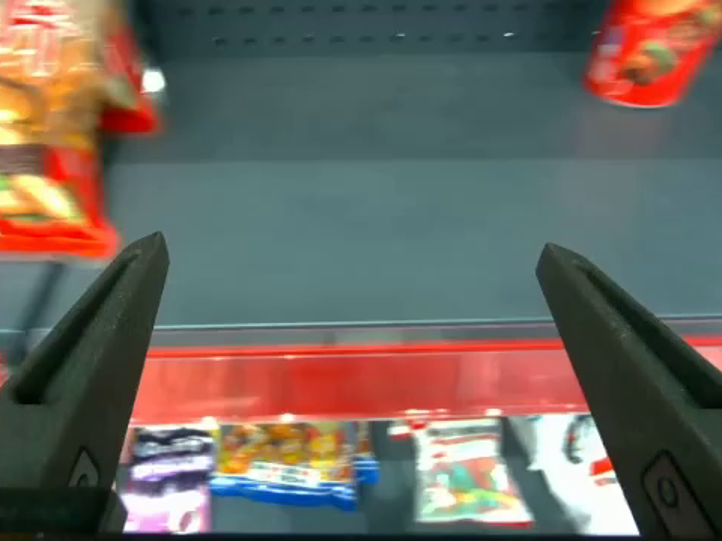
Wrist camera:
the point at (385, 143) vs the point at (245, 74) farther	The point at (245, 74)
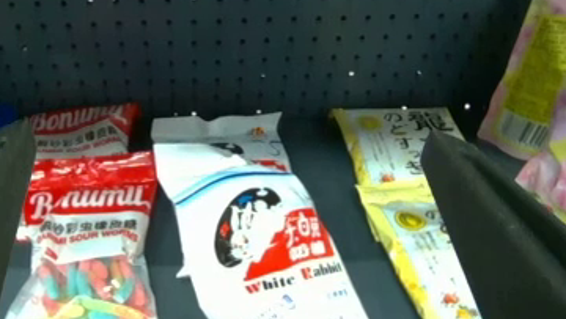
the point at (477, 10) vs the point at (21, 29) farther	The point at (477, 10)
